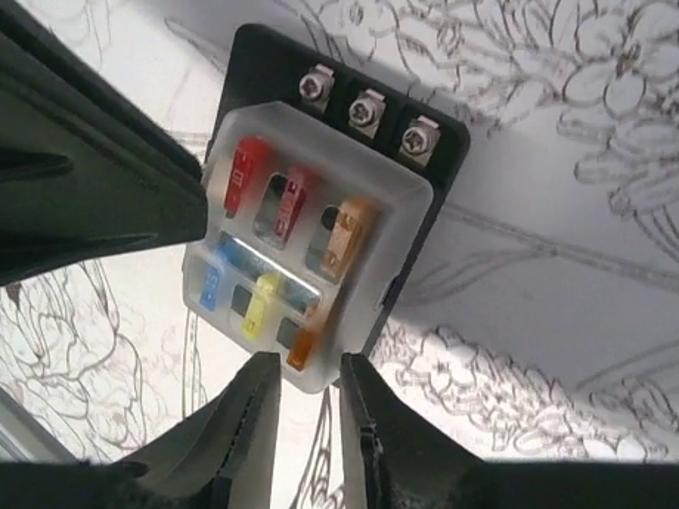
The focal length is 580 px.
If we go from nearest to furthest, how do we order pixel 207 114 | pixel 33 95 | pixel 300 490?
1. pixel 33 95
2. pixel 207 114
3. pixel 300 490

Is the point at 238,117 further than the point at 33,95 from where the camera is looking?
Yes

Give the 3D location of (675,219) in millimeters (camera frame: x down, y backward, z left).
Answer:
(-7, -122, -69)

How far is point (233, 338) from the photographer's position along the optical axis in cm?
15.1

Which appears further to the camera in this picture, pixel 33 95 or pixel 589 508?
pixel 33 95

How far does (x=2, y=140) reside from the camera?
10.2 cm

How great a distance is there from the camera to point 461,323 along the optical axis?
15.3cm

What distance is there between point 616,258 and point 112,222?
11.0cm

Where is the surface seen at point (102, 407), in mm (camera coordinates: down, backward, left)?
(70, -255, 108)

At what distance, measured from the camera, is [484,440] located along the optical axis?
0.16 meters

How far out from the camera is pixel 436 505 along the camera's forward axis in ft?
0.15

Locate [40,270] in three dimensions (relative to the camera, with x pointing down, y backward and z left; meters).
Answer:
(0.003, -0.118, 0.062)

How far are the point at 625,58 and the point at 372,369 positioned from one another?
8.1 centimetres

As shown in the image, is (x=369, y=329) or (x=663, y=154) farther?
(x=369, y=329)

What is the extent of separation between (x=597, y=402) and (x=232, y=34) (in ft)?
0.45

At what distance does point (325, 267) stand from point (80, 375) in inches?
6.99

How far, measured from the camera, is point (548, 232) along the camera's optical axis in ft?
0.45

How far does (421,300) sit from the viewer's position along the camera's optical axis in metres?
0.16

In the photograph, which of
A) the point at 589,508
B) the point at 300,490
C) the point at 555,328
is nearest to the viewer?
the point at 589,508

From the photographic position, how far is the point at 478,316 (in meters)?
0.15

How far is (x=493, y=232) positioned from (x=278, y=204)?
0.05 m

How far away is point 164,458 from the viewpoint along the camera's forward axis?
76 millimetres

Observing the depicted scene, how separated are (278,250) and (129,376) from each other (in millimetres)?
134
